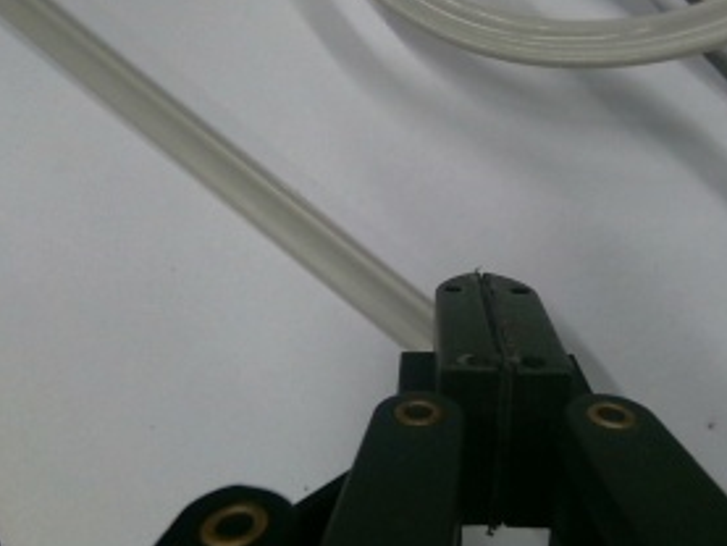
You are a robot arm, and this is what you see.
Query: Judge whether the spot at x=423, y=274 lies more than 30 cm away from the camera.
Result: no
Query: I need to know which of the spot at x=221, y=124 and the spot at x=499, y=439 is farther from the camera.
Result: spot at x=221, y=124
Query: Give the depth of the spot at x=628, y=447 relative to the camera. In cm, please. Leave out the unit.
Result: 6
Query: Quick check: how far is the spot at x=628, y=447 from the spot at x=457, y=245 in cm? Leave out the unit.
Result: 7
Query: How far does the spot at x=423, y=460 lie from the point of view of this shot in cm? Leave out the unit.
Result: 6
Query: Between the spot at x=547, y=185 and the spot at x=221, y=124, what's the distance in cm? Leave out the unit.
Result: 8
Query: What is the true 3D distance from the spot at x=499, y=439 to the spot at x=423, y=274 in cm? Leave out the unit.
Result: 5
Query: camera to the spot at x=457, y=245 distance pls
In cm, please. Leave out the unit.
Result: 12
